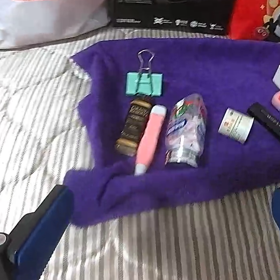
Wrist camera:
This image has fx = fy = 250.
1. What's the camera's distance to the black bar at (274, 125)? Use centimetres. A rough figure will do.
26 cm
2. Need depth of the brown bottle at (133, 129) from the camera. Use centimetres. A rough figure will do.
25 cm
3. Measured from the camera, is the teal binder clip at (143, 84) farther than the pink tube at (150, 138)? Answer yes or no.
Yes
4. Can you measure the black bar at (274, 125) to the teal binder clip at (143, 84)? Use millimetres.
164 mm
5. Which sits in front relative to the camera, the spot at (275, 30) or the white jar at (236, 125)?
The white jar at (236, 125)
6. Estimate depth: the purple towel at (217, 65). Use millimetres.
333 mm
